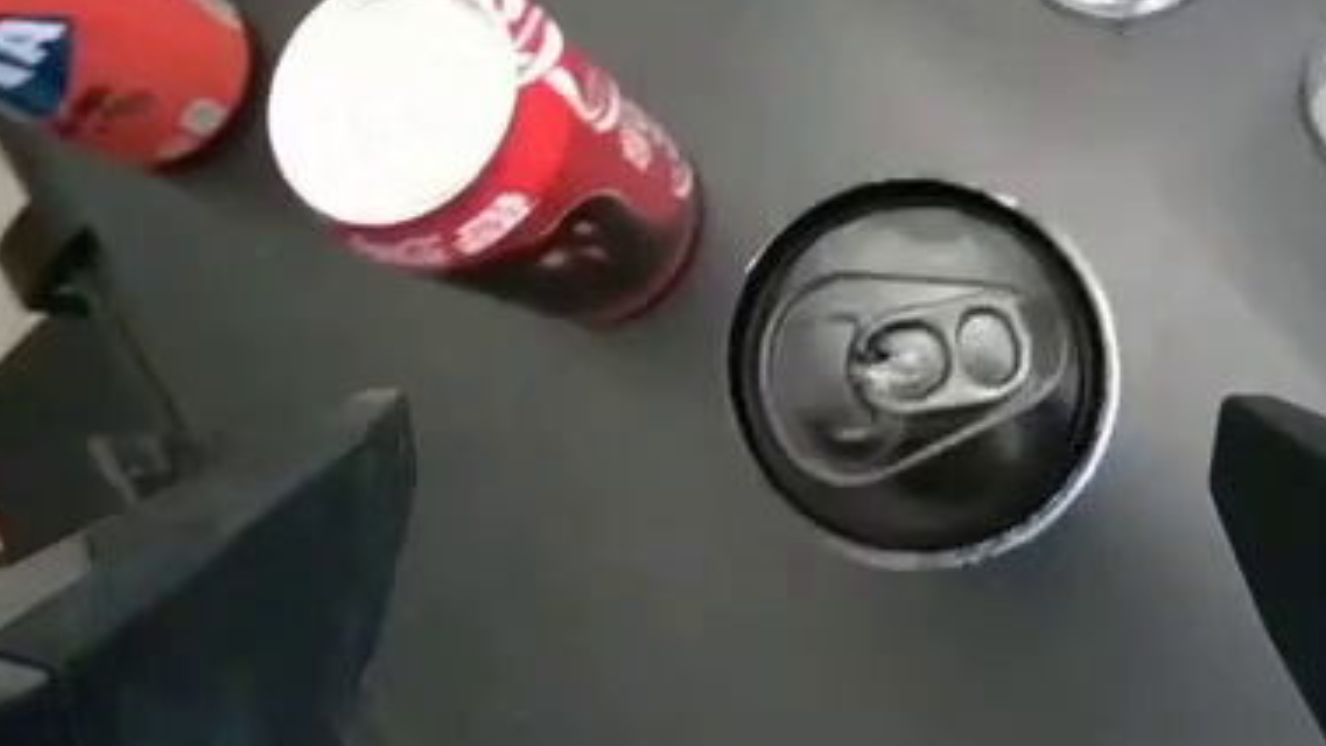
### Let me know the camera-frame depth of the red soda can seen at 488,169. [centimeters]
22.2 cm, roughly.

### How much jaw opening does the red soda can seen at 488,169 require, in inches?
Looks like 2.4 in.

